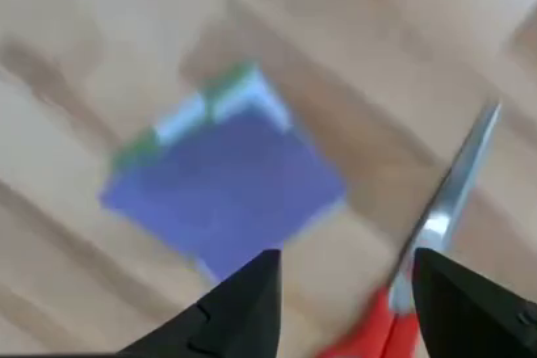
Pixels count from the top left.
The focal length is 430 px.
The sideways and vertical offset from the gripper's axis to the red-handled scissors is 0.02 meters right and 0.09 meters down.
In the gripper's forward direction, the gap from the tips to the red-handled scissors measures 0.07 meters.
